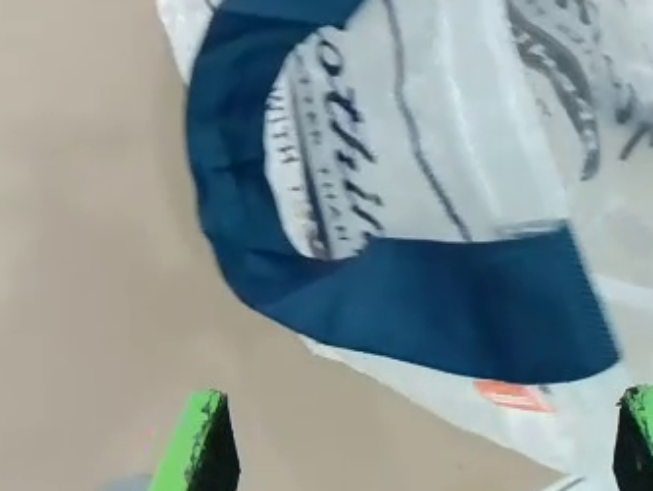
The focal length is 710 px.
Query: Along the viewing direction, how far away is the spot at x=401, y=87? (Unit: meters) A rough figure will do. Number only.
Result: 0.20
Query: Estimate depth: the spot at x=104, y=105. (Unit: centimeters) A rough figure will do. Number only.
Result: 42
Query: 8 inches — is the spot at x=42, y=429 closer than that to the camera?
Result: no
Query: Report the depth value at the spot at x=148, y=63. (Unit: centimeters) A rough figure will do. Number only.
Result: 42
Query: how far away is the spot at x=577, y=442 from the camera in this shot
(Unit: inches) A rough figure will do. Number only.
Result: 9
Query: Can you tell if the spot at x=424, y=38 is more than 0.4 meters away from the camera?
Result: no
